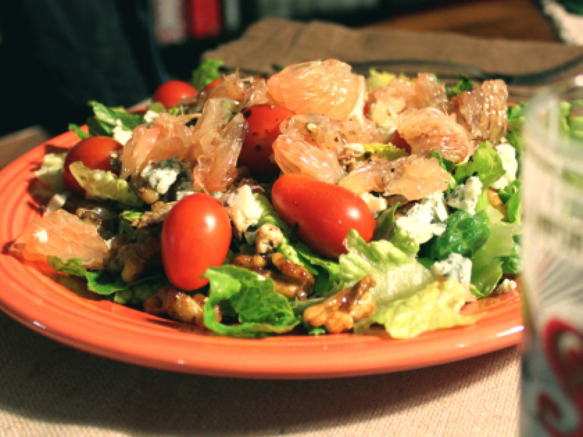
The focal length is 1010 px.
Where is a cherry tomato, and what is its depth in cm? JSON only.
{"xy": [321, 212], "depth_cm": 32.8}
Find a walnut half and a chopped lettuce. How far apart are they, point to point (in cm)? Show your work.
Walnut half: at (178, 306), depth: about 31.0 cm
Chopped lettuce: at (420, 310), depth: about 28.9 cm
Offset in the image plane: about 7.2 cm
Depth offset = 31.0 - 28.9 = 2.1 cm
Distance = sqrt(offset in the image plane^2 + depth offset^2) = sqrt(7.2^2 + 2.1^2) = 7.5 cm
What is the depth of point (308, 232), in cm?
33.3
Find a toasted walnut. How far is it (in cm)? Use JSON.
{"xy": [280, 273], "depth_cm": 32.6}
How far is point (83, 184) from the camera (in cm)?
37.8
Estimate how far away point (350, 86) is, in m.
0.380
